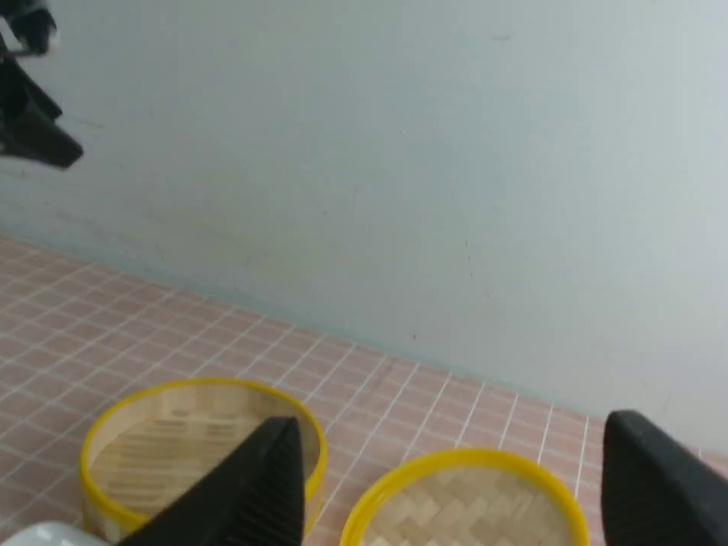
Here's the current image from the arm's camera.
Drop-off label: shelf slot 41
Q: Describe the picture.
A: Two tan, yellow-rimmed containers sit on a pinkish tiled surface in front of a plain pale wall, with dark gripper fingers at the bottom and a dark object at the upper left.
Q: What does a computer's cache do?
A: It keeps often-used data close at hand so it can be reached faster.
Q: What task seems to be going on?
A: Possibly handling yellow-rimmed containers.
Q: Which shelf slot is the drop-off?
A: The drop-off is shelf slot 41.
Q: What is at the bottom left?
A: It is a round, light tan container with a yellow rim.
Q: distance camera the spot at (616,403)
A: 86.1 centimeters
